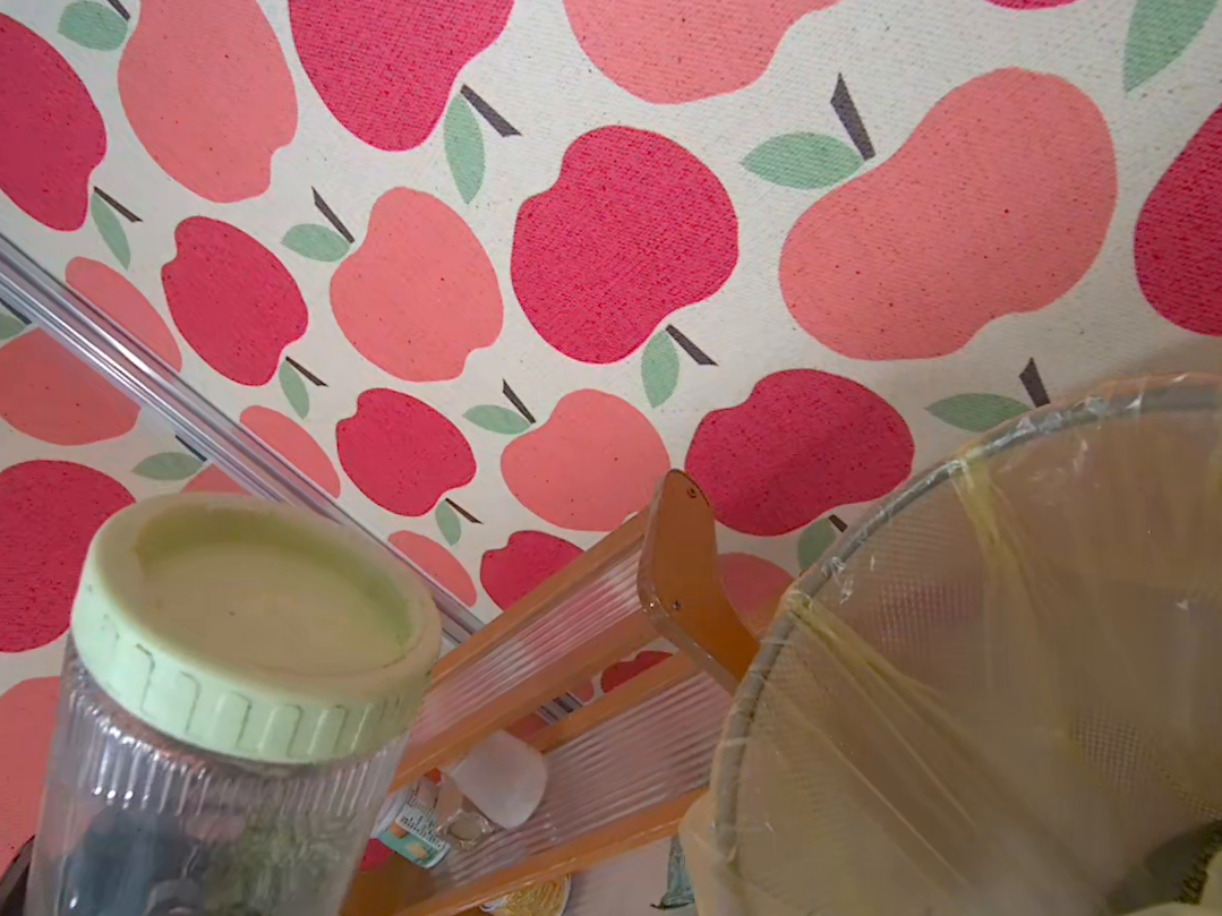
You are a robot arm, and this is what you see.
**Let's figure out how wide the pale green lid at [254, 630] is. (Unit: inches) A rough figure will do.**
Approximately 3 in.

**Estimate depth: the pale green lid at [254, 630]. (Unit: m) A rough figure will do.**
Somewhere near 0.17 m.

